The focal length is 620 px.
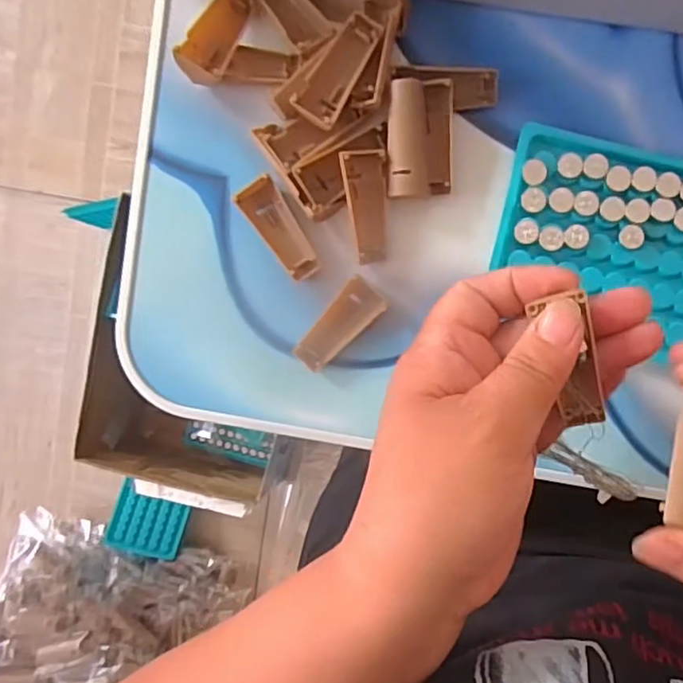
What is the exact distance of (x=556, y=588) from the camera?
0.282 meters

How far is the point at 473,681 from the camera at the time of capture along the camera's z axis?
0.202 meters

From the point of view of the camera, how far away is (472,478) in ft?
0.597

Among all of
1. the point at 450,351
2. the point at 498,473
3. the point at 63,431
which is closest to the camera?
the point at 498,473

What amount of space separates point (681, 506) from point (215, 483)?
0.663 meters

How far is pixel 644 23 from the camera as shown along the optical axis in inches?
11.46

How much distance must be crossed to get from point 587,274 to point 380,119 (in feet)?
0.395

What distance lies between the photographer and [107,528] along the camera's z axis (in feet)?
2.813

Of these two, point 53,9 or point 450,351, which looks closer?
point 450,351

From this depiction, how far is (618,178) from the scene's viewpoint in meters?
0.282

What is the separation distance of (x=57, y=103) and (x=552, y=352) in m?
0.922

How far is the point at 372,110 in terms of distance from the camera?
298 mm

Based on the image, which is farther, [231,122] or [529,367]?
[231,122]

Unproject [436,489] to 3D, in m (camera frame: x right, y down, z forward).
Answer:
(0.030, 0.045, 0.183)

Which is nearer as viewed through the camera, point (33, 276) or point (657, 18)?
point (657, 18)

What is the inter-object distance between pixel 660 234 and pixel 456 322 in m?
0.132

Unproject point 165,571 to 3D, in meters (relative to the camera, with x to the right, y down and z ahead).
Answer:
(-0.225, 0.306, 0.828)

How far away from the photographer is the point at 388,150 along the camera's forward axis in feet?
0.976

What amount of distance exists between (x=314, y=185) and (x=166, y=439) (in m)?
0.610

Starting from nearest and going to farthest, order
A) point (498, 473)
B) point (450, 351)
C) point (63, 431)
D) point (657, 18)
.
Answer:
point (498, 473)
point (450, 351)
point (657, 18)
point (63, 431)

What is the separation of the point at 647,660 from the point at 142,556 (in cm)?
73.7

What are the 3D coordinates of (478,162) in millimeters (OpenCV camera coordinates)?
(67, -84, 302)

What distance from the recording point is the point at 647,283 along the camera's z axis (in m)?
0.282
